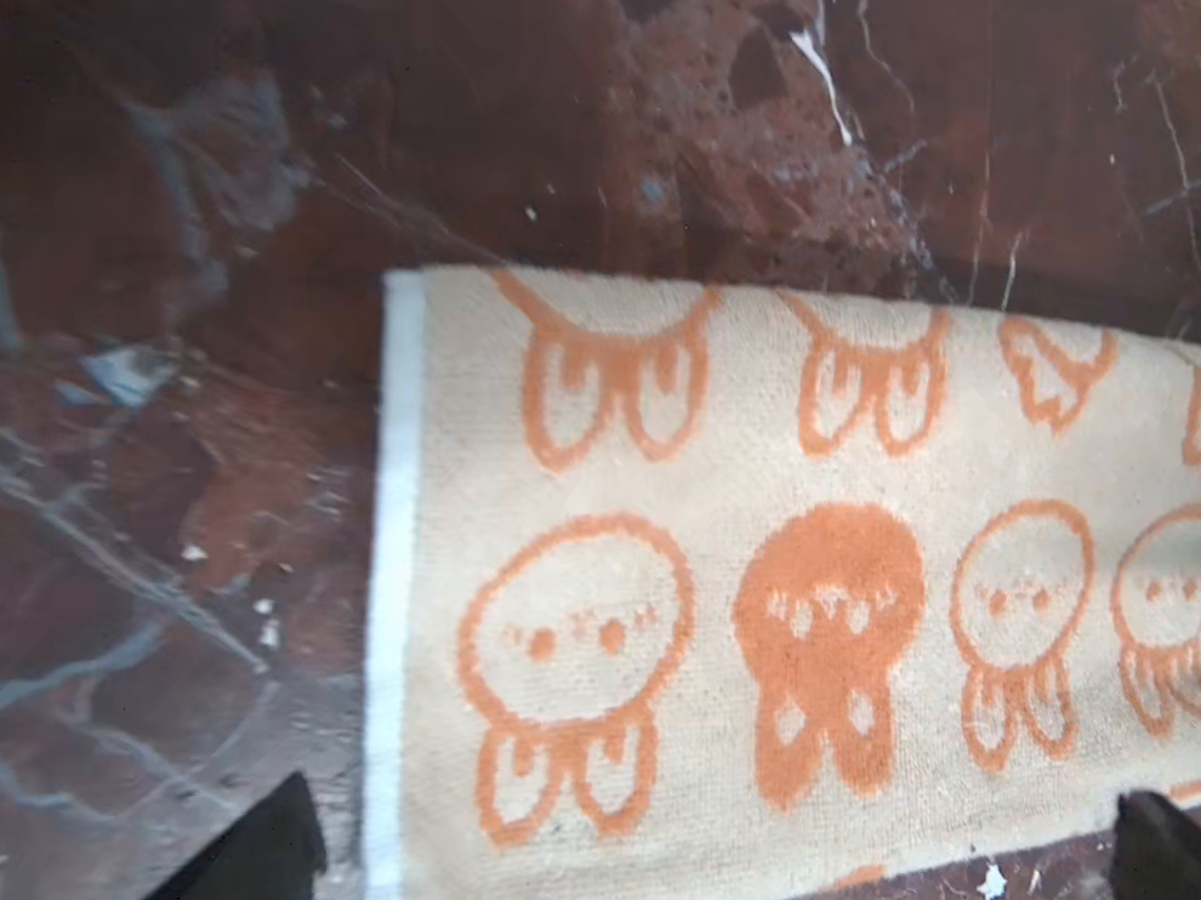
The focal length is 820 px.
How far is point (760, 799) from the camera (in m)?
0.187
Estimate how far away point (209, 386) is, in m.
0.151
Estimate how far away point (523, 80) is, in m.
0.168
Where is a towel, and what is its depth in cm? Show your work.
Position in the image: (824, 582)
Edge pixels: (830, 887), (864, 298)
Span in the image = √((864 − 830)² + (887 − 298)²) = 590 px
Physical span ≈ 13.0 cm
Depth = focal length × physical span / span in the image = 820 × 13.0 / 590 = 18.1 cm
